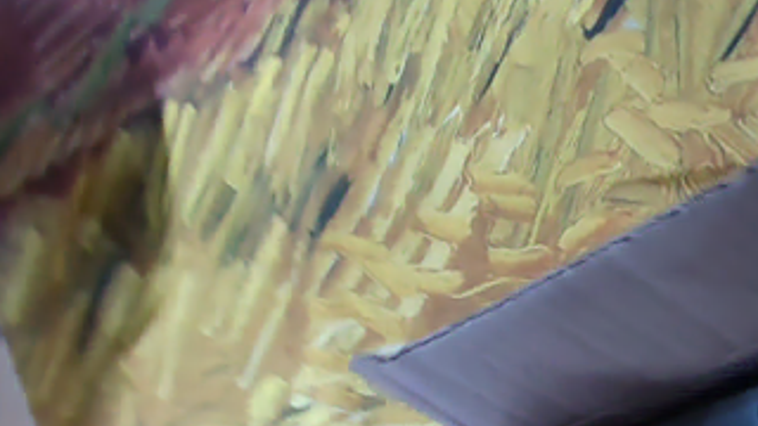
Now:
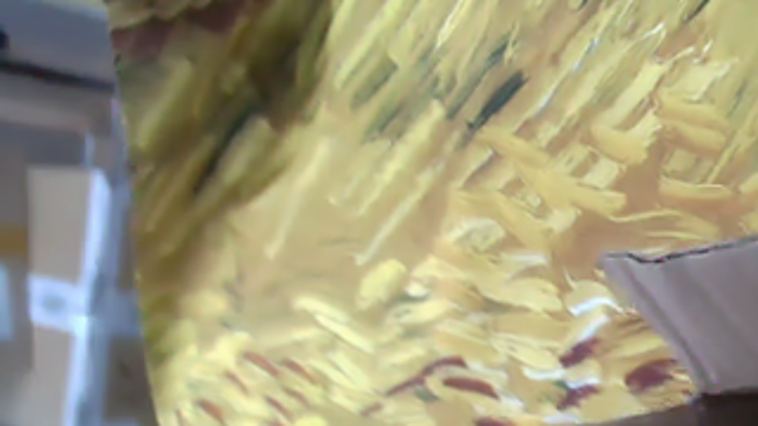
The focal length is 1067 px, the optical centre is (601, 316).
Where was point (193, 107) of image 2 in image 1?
[54, 271]
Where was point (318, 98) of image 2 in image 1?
[172, 235]
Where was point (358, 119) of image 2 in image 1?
[211, 248]
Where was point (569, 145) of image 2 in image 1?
[403, 234]
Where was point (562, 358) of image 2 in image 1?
out of view
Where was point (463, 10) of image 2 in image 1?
[282, 126]
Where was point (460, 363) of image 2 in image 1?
out of view
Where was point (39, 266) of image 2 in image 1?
out of view
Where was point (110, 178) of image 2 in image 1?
hidden
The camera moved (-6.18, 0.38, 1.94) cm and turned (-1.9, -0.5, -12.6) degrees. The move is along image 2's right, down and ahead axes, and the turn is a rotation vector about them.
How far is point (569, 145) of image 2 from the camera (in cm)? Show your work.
Same point in image 1: (403, 234)
Lens distortion: small
Corrected for the turn = (403, 234) rotated by (1.9, 0.5, 12.6) degrees = (438, 158)
Parallax in x = 438 - 569 = -131 px
Pixels from centre = 438 - 601 = -163 px
Depth = (focal length * move right - pixels from centre * move ahead) / parallax = (1067 * (-6.18) - (-163) * 1.94) / (-131) = (-6594.06 - (-316.22)) / (-131) = -6277.84 / (-131) = 47.9 cm
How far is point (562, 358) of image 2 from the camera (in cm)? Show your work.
Same point in image 1: out of view, so can't triangulate
Depth ≈ 48.2 cm
